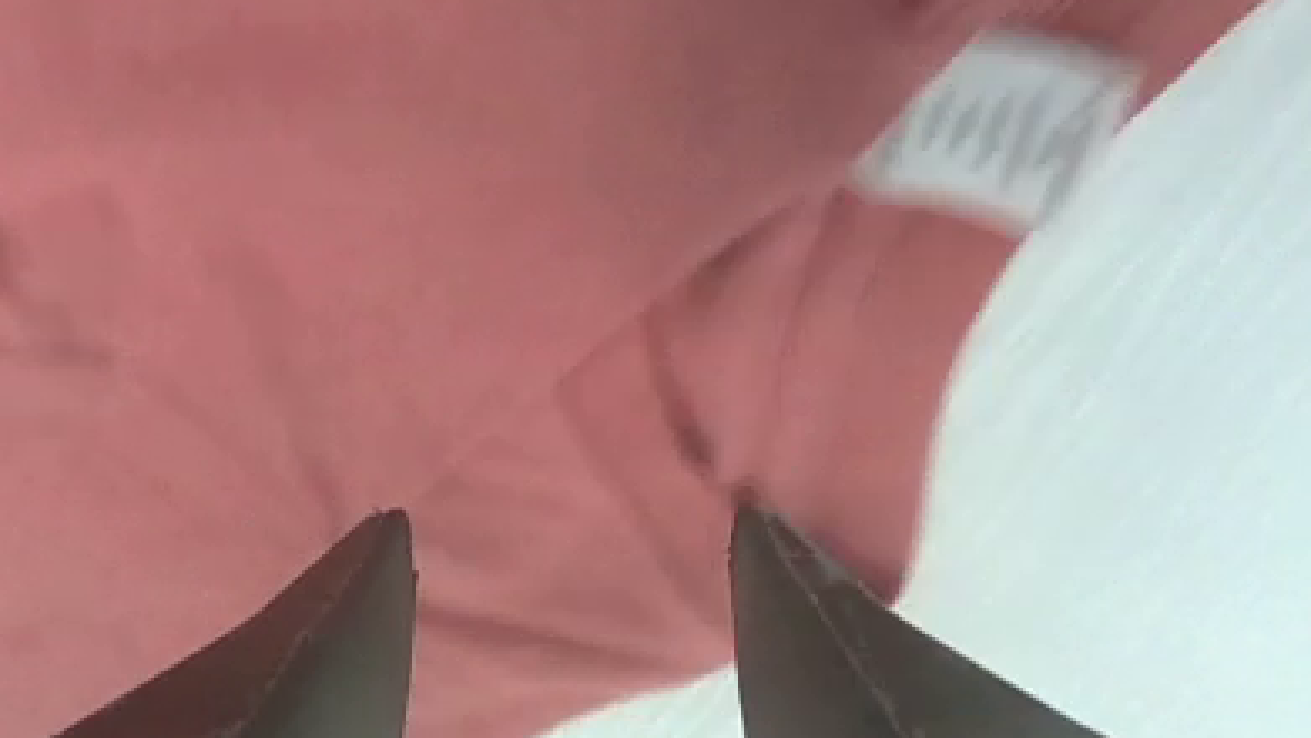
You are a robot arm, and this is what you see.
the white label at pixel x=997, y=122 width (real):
0.03 m.
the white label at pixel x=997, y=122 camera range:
0.18 m.
